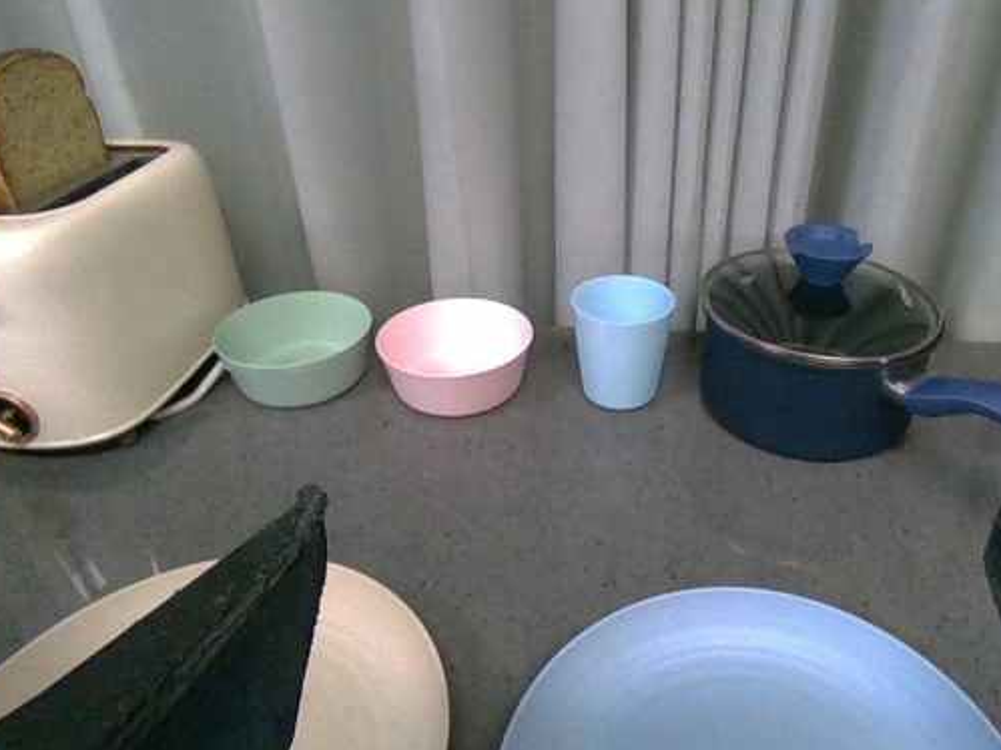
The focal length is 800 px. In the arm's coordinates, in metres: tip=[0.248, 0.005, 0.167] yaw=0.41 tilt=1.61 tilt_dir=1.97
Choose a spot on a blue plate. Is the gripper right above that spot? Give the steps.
Blue plate: pixel (765, 720)
Where the gripper would land: below the image
Error right in the image ≈ 0.071 m
Error up in the image ≈ 0.171 m
Image right, in the arm's axes = (cos(yaw), sin(yaw)) = (cos(0.41), sin(0.41)) = (0.917, 0.399)
Image up, in the arm's axes = (-sin(yaw), cos(yaw)) = (-0.399, 0.917)
Move = error right * image right + error up * image up = 0.071 * (0.917, 0.399) + 0.171 * (-0.399, 0.917) = (-0.003, 0.185) m
Goal = tip + move = (0.248, 0.005) + (-0.003, 0.185) = (0.245, 0.190) m
Distance to move = sqrt((-0.003)^2 + 0.185^2) = 0.185 m
Lined up (within 0.02 m)? 0.185 >= 0.02, so no
